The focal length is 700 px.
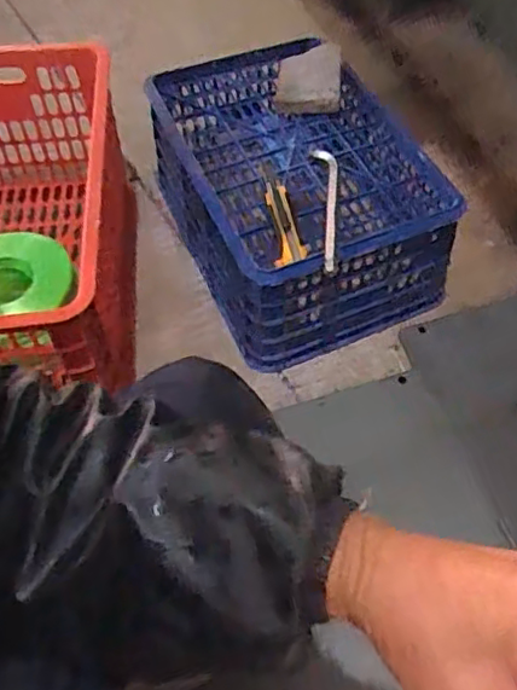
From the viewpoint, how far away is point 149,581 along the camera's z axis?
320 millimetres

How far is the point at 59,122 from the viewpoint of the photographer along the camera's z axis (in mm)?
1098

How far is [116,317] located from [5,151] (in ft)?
1.298

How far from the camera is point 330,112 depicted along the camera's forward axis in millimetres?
1051

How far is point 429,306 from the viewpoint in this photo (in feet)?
3.448

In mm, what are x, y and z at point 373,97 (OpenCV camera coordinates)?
(187, -404, 1092)

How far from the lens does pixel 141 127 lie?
131.9 cm

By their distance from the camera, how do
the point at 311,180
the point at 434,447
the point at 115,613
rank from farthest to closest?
the point at 311,180 → the point at 434,447 → the point at 115,613

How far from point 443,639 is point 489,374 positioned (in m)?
0.689

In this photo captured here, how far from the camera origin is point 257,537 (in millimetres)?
311

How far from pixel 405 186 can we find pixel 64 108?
0.539 m

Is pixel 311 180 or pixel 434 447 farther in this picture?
pixel 311 180

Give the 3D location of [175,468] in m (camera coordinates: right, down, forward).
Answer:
(-0.036, 0.053, 0.327)

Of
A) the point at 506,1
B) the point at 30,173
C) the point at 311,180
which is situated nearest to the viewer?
the point at 311,180

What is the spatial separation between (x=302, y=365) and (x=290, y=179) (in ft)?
0.878

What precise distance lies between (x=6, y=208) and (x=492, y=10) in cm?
112.5

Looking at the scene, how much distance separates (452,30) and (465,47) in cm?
5.1

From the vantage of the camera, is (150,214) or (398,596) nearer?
(398,596)

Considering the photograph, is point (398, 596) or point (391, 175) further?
point (391, 175)

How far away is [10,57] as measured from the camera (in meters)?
1.003

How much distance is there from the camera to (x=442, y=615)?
29.3cm

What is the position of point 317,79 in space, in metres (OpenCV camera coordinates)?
(0.094, -0.433, 1.093)

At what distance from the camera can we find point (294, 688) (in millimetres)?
762
